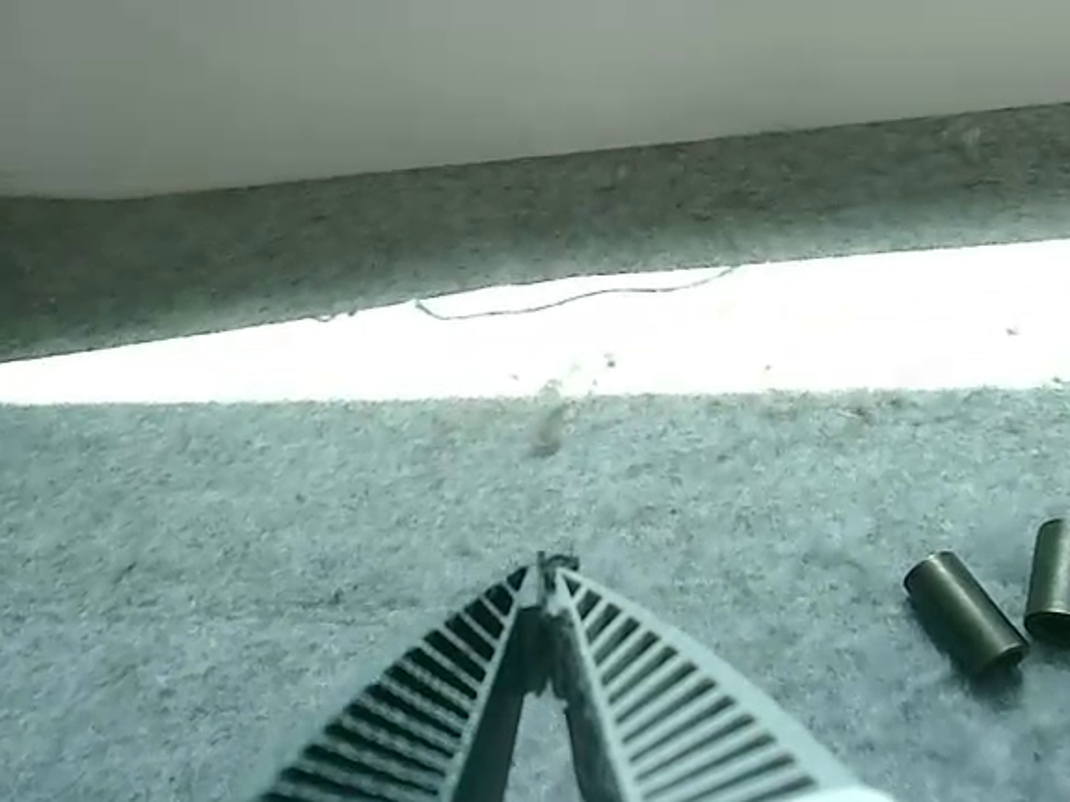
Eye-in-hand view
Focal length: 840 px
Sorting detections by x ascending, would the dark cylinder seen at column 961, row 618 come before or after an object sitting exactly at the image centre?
after
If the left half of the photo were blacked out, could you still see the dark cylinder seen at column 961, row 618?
yes
